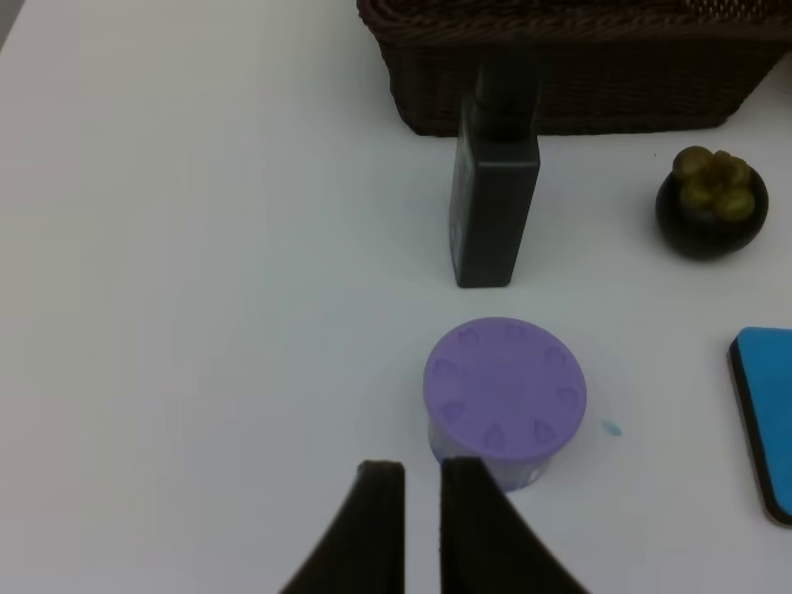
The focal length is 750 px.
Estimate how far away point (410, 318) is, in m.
0.44
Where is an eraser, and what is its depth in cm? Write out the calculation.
Position in the image: (765, 416)
Endpoints: (759, 327), (759, 488)
Size in the image = 488 - 327 = 161 px
True size ≈ 9.0 cm
Depth = focal length × true size / size in the image = 750 × 9.0 / 161 = 41.9 cm
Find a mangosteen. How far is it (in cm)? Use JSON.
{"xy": [710, 203], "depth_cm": 42.8}
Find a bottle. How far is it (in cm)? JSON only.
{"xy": [495, 198], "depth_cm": 38.4}
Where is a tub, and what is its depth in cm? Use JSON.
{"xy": [506, 390], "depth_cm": 34.9}
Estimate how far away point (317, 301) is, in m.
0.44
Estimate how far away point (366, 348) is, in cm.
42.3
